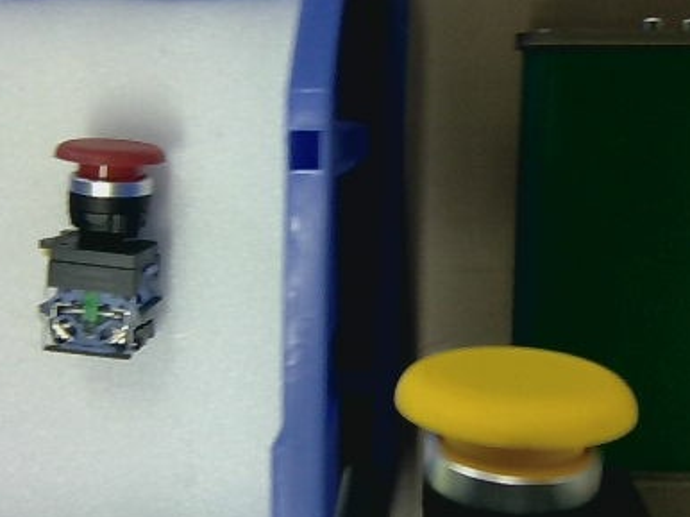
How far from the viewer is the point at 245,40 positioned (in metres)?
0.323

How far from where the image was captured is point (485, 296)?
363mm

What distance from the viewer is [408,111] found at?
0.352 metres

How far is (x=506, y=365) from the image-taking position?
156mm

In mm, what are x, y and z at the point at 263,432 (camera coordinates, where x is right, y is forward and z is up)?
(-33, 350, -71)

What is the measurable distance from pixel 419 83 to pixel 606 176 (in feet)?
0.333

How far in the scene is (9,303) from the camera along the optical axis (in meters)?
0.352

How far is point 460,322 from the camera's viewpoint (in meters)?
0.366

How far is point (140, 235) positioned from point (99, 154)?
4.9 centimetres

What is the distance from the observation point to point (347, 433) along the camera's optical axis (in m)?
0.380

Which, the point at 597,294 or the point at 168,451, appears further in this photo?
the point at 168,451

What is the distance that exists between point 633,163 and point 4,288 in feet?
0.825

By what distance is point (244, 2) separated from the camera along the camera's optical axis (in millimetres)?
321

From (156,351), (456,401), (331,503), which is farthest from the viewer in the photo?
(156,351)

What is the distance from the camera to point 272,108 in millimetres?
327

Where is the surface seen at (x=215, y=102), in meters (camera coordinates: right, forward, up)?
(-0.050, 0.329, 0.061)

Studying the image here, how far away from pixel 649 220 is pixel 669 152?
2.5cm

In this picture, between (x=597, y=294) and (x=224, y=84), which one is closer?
(x=597, y=294)

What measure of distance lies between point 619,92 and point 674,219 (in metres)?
0.049

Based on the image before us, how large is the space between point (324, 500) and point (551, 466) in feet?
0.372

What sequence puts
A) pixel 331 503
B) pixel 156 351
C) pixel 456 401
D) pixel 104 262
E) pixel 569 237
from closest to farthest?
1. pixel 456 401
2. pixel 331 503
3. pixel 569 237
4. pixel 104 262
5. pixel 156 351

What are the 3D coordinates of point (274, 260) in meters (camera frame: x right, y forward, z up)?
(-0.028, 0.338, -0.001)

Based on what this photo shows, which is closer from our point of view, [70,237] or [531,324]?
[531,324]
